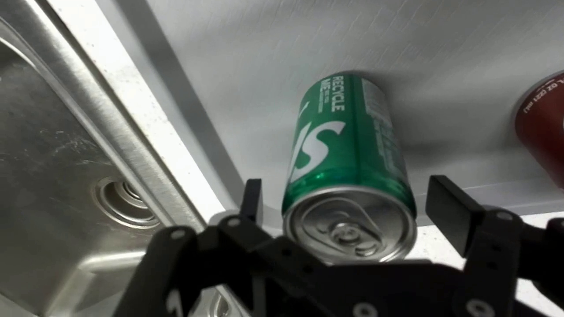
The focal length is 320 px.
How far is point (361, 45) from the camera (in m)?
0.186
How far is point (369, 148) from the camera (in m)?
0.141
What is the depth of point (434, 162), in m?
0.230
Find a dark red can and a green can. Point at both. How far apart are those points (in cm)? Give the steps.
Dark red can: pixel (539, 119), depth ≈ 17.5 cm
Green can: pixel (349, 201), depth ≈ 12.7 cm
Difference across the image ≈ 11.9 cm
Depth difference = 17.5 − 12.7 = 4.8 cm
Total distance = √(difference across the image² + depth difference²) = √(11.9² + 4.8²) = 12.8 cm
